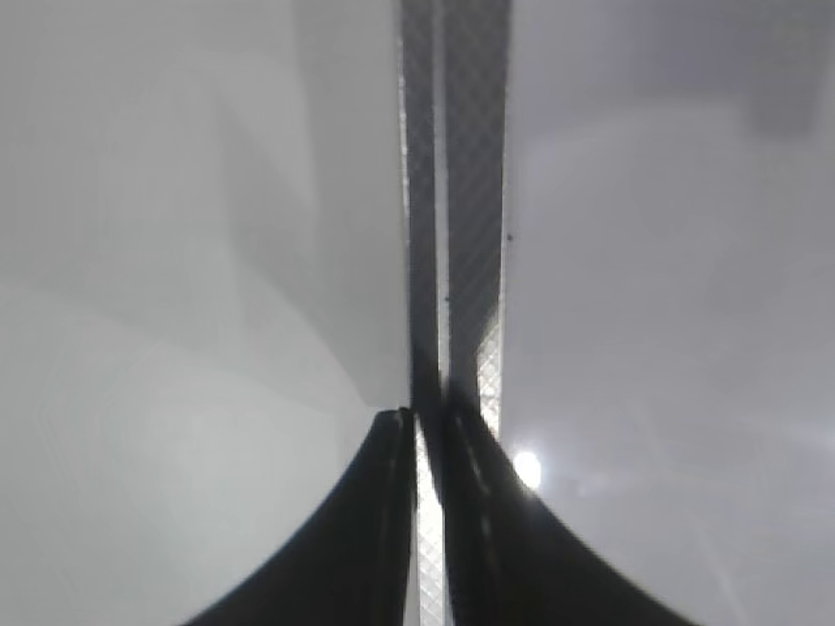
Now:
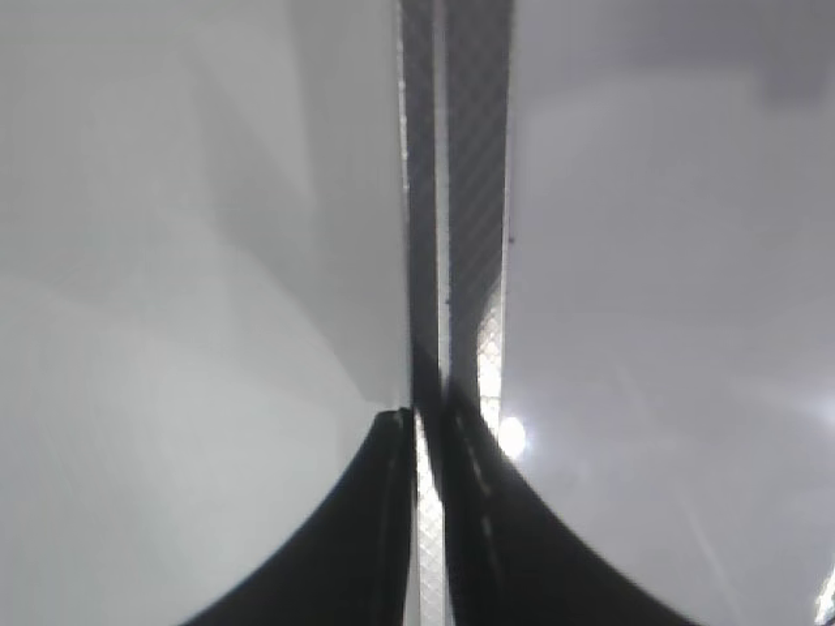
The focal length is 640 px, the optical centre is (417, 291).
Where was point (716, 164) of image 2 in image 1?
[723, 219]
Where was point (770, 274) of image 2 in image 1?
[779, 322]
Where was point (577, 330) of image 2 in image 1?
[591, 377]
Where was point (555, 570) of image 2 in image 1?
on the gripper
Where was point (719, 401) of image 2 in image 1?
[733, 445]
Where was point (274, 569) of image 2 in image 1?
on the gripper
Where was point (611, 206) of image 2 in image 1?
[621, 258]
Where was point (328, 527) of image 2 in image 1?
on the gripper
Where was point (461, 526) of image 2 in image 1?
on the gripper
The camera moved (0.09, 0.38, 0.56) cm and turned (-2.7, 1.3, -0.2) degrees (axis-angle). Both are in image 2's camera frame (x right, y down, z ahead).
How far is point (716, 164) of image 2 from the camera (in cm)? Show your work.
In image 1: (723, 219)
Lens distortion: small
Without the rotation = (723, 219) rotated by (2.7, -1.3, 0.2) degrees = (708, 190)
Shift in y = 190 − 164 = 26 px
Pixels from centre = 190 − 291 = -101 px
Depth = (focal length × move down − pixels from centre × move ahead) / shift = (640 × 0.38 − (-101) × 0.56) / 26 = (243.2 − (-56.56)) / 26 = 299.76 / 26 = 11.5 cm
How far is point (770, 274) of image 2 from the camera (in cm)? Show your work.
In image 1: (779, 322)
Lens distortion: small
Without the rotation = (779, 322) rotated by (2.7, -1.3, 0.2) degrees = (760, 293)
Shift in y = 293 − 274 = 19 px
Pixels from centre = 293 − 291 = 2 px
Depth = (focal length × move down − pixels from centre × move ahead) / shift = (640 × 0.38 − 2 × 0.56) / 19 = (243.2 − 1.12) / 19 = 242.08 / 19 = 12.7 cm
